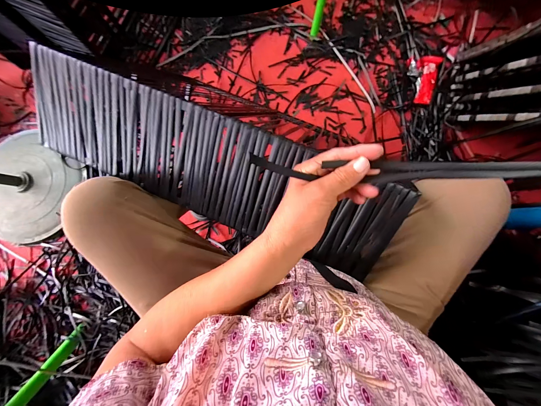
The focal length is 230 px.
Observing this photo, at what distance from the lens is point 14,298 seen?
828 mm

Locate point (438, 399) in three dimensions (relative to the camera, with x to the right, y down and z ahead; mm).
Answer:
(127, 148, 174)

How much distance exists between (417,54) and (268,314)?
3.823 feet

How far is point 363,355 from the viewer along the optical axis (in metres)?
0.198

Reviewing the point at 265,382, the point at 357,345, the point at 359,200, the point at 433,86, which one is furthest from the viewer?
the point at 433,86

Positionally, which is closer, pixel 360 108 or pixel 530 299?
pixel 530 299

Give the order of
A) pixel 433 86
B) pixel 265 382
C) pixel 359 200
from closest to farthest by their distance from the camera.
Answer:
pixel 265 382
pixel 359 200
pixel 433 86

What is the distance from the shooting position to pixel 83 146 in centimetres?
44.6

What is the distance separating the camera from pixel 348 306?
0.830 feet

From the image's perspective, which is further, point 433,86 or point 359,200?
point 433,86

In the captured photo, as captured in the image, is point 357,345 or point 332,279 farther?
point 332,279

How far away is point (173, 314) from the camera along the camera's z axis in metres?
0.253

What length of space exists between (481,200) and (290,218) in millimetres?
352

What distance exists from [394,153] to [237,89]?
0.666 m

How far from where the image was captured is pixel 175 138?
39.5 centimetres

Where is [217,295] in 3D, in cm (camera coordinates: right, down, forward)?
(-5.8, 10.1, 24.9)

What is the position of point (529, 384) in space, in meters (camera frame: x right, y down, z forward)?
(0.433, 0.304, 0.385)

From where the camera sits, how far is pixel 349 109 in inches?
35.92

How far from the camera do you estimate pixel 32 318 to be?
829 millimetres

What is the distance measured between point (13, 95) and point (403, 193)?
1.532 metres

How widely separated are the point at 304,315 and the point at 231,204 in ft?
0.757

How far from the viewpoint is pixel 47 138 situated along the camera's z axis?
45.7 cm

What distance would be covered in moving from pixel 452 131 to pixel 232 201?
0.933 m
